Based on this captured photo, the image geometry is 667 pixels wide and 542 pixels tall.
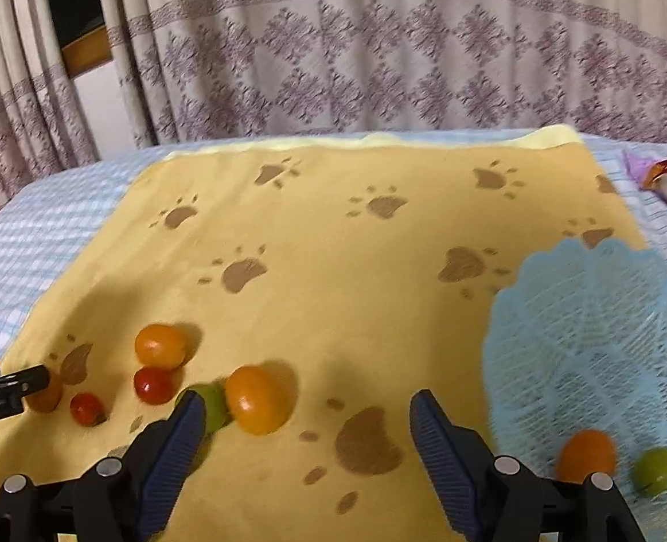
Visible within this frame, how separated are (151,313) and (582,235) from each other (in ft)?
1.346

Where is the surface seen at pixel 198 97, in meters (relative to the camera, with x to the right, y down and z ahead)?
(-0.288, -0.394, 0.674)

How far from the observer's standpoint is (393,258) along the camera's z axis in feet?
0.974

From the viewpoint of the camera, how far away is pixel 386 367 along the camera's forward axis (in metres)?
0.219

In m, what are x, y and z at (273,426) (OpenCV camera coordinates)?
(-0.034, 0.090, 0.189)

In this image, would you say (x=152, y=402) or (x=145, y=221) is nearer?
(x=152, y=402)

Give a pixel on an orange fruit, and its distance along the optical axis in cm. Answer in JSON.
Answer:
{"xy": [587, 455], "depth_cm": 12.5}

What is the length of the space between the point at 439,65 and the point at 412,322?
651 mm

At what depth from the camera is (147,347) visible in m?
0.221

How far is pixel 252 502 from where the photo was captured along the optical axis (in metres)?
0.160

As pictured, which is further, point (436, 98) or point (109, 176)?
point (436, 98)

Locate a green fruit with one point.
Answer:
(654, 472)

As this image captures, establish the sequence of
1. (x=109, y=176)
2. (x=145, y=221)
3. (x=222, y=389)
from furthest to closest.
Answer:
1. (x=109, y=176)
2. (x=145, y=221)
3. (x=222, y=389)

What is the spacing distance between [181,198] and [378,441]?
0.380 meters

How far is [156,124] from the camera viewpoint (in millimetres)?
740

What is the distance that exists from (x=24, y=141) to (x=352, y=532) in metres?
1.284

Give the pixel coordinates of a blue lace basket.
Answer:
(624, 332)

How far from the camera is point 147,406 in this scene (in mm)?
210

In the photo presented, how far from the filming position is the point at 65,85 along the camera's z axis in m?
0.717

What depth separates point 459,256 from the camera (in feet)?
0.937
